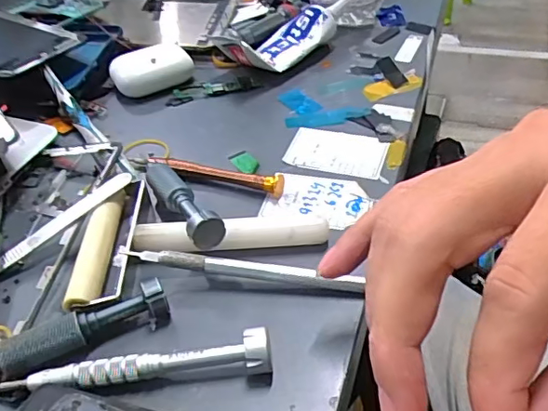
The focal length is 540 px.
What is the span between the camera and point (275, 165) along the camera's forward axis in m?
0.329

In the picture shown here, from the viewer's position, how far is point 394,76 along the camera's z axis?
0.388m

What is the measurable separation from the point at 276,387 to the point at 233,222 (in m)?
0.086

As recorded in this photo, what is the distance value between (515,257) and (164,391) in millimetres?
149

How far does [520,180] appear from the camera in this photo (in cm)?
15.8

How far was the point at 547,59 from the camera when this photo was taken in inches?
70.11

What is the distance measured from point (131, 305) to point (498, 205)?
0.534 feet

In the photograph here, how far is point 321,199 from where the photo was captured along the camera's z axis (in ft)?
0.996

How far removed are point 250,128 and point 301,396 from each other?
0.197m

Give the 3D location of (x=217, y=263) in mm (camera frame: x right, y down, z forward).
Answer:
(-27, 28, 257)

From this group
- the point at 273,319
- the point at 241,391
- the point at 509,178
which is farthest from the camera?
the point at 273,319

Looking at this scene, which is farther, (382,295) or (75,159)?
(75,159)

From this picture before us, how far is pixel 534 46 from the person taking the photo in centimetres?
187.2

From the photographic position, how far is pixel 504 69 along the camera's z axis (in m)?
1.751

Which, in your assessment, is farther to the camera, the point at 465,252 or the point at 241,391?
the point at 241,391

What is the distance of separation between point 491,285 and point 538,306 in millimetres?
13

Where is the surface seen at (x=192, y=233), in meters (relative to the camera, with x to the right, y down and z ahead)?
(-0.039, 0.014, 0.257)

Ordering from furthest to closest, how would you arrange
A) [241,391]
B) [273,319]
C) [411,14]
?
[411,14]
[273,319]
[241,391]

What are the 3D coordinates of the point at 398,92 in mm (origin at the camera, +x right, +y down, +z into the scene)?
(88, -79, 379)

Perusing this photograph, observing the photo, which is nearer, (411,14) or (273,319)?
(273,319)

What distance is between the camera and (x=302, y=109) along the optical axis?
371mm

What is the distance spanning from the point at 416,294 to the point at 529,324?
0.100ft

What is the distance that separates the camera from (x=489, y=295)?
0.500ft
